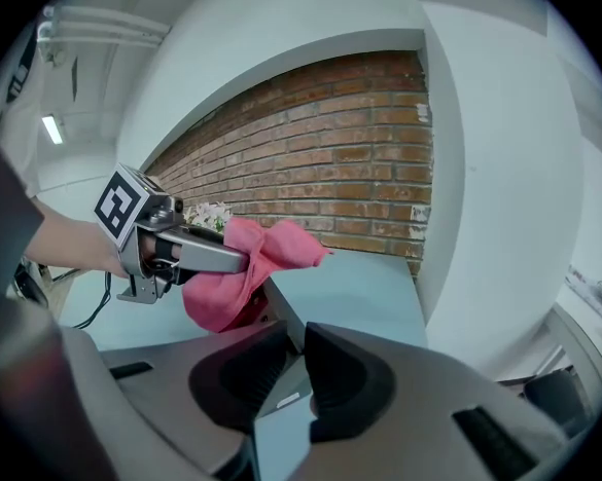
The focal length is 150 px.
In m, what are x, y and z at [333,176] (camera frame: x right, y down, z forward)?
(0.108, -0.212, 0.484)

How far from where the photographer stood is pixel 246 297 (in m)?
0.150

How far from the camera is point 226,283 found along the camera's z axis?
0.506ft

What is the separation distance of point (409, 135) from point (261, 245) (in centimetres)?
50.6

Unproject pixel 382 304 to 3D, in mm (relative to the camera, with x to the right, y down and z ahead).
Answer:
(159, 126, 269)

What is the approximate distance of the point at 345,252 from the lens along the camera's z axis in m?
0.520

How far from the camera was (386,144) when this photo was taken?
0.383 m

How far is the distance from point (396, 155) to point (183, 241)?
1.736 feet

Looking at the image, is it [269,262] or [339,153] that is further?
[339,153]

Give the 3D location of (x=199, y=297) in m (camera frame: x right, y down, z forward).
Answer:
(-0.113, 0.063, 0.147)

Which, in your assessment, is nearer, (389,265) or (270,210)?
(389,265)

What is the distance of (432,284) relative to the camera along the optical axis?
0.318 meters

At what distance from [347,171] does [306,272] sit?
34.1 cm

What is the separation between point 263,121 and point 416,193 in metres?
0.608

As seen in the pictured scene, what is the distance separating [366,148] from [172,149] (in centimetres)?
132.6

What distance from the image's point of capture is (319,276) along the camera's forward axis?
38.4 centimetres

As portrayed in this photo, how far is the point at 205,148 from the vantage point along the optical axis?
71.0 cm

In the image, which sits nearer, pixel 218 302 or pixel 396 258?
pixel 218 302

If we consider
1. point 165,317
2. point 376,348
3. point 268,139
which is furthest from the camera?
point 268,139

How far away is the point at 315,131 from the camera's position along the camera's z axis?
460 millimetres

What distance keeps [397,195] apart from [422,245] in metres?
0.174

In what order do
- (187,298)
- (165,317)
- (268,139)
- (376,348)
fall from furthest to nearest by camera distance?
1. (268,139)
2. (165,317)
3. (187,298)
4. (376,348)

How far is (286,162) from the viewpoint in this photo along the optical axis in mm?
540
